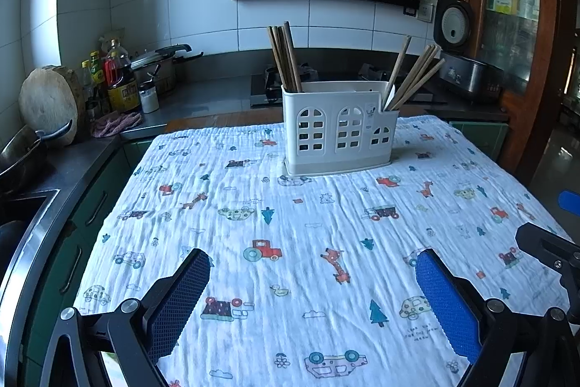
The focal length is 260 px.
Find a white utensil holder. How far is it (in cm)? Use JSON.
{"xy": [339, 128], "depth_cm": 39.1}
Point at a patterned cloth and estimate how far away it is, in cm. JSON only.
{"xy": [313, 333], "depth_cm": 21.3}
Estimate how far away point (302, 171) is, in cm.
42.7
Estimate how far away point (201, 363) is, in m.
0.177
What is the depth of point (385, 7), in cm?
103.5
